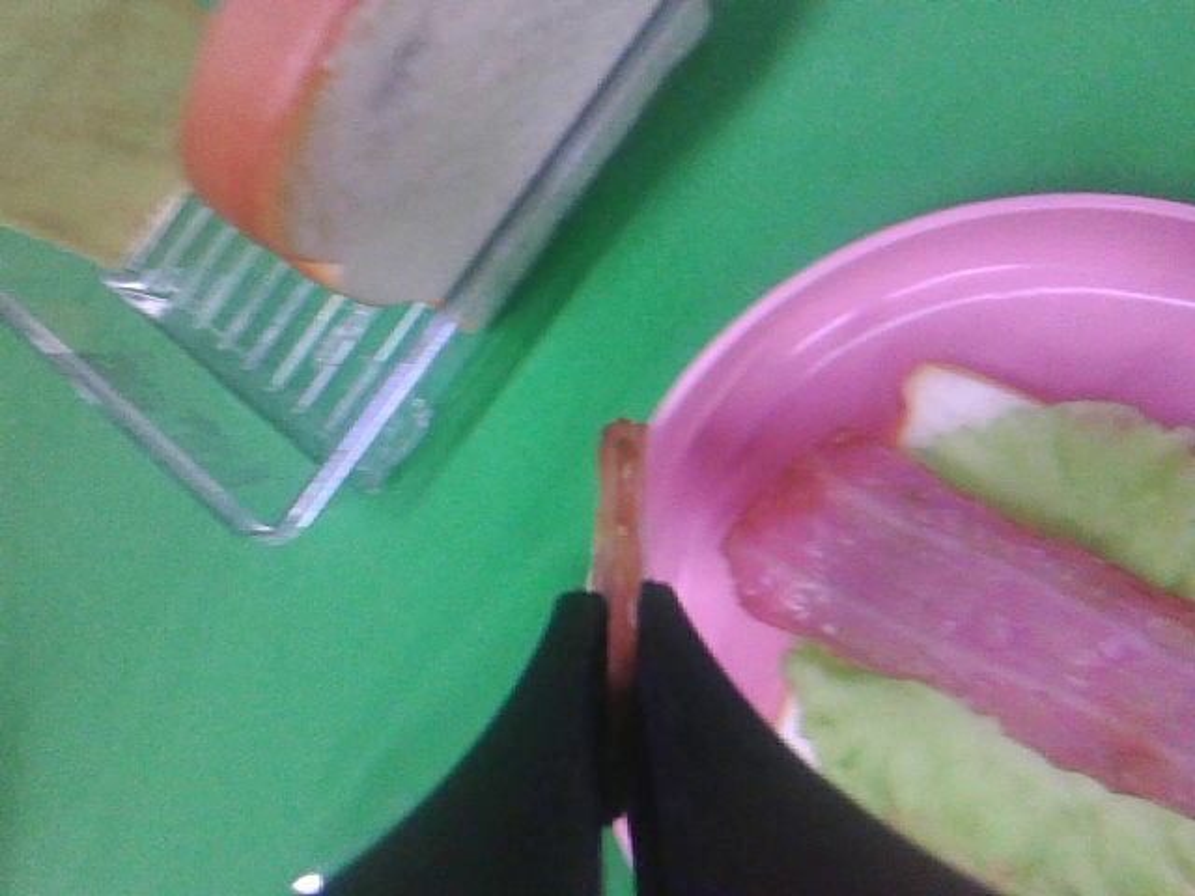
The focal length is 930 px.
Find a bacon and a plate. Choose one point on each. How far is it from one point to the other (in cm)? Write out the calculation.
Bacon: at (861, 555), depth ≈ 21.1 cm
Plate: at (1059, 294), depth ≈ 22.7 cm
Offset in the image plane ≈ 8.0 cm
Depth offset = 22.7 - 21.1 = 1.6 cm
Distance = sqrt(offset in the image plane^2 + depth offset^2) = sqrt(8.0^2 + 1.6^2) = 8.2 cm
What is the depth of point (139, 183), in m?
0.282
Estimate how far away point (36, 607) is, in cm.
29.9
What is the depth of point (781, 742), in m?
0.082
